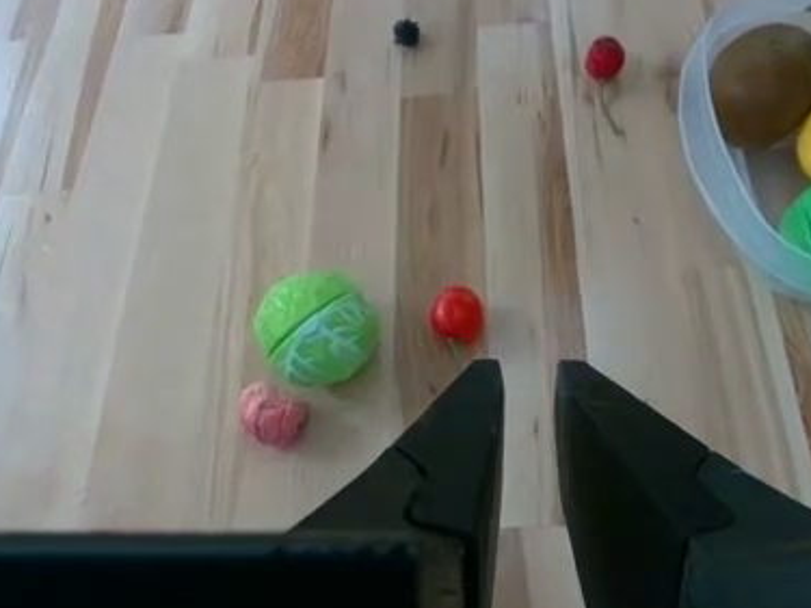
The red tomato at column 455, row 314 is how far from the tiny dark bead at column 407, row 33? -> 18.1 cm
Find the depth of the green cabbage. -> 27.9 cm
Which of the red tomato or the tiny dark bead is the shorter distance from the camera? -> The red tomato
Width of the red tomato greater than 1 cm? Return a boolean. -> True
